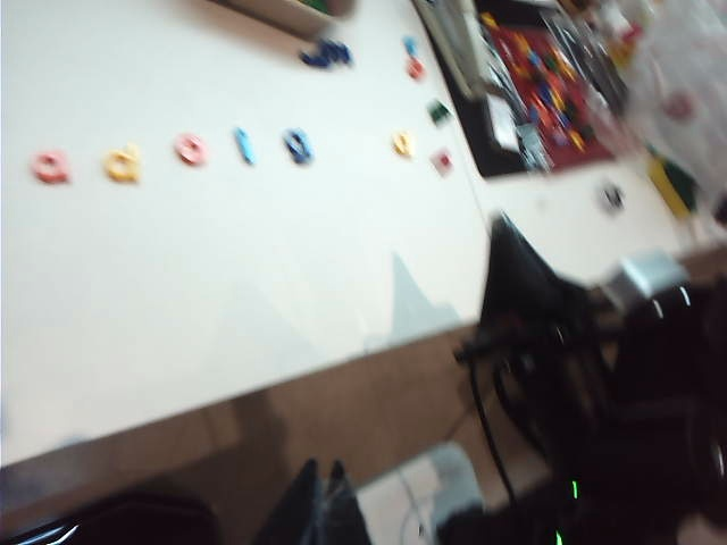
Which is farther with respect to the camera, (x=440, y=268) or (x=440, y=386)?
(x=440, y=386)

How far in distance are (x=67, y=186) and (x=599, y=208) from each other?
705 millimetres

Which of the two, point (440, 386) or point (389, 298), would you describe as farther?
point (440, 386)

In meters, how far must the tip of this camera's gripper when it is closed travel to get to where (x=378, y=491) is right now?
0.375

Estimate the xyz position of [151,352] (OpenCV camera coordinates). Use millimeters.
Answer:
(-163, 58, 380)

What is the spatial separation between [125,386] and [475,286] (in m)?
0.376

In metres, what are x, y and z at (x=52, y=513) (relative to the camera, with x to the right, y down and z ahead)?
(-0.560, 0.420, 0.902)

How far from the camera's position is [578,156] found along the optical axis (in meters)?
0.780

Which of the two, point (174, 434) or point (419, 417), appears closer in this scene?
point (174, 434)

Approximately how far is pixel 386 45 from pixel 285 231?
0.297m

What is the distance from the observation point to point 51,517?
0.899 meters

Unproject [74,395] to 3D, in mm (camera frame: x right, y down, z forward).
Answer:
(-200, 81, 347)

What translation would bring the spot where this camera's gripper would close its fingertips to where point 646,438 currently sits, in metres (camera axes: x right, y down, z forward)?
(0.175, 0.062, 0.220)

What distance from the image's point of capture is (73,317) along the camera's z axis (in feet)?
1.178

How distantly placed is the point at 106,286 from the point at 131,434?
75.6 cm

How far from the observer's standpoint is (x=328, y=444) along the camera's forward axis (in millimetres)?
1228

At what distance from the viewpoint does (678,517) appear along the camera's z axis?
30.2 centimetres

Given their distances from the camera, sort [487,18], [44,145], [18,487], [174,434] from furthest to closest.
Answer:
[174,434], [18,487], [487,18], [44,145]

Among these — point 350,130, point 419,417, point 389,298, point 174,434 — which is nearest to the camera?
point 389,298

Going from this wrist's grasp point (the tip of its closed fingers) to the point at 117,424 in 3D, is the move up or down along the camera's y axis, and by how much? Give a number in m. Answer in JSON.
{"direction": "down", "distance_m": 0.065}

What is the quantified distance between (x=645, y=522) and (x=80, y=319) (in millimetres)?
394

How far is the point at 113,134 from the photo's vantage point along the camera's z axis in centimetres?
41.1

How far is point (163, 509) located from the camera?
0.919m

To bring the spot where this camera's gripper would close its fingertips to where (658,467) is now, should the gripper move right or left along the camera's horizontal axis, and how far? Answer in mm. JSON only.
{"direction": "right", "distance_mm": 176}

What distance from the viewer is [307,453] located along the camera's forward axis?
3.909 feet

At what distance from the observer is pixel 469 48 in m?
0.651

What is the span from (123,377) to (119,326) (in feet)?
0.121
